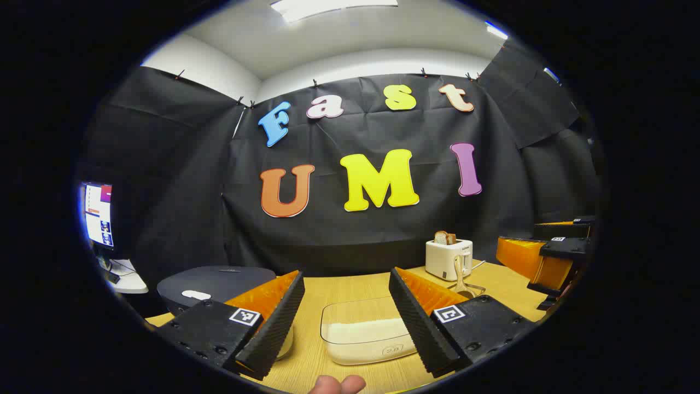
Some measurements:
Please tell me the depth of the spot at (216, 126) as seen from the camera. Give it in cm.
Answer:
78.4
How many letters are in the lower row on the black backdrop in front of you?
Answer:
There are three letters in the lower row.
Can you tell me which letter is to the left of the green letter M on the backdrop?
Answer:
The letter M is actually yellow, and the letter to its left is a U.
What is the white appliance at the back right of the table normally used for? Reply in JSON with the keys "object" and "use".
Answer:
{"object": "toaster", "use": "toasting slices of bread"}
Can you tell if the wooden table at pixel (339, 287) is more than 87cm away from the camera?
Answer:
no
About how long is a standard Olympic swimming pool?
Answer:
50 metres
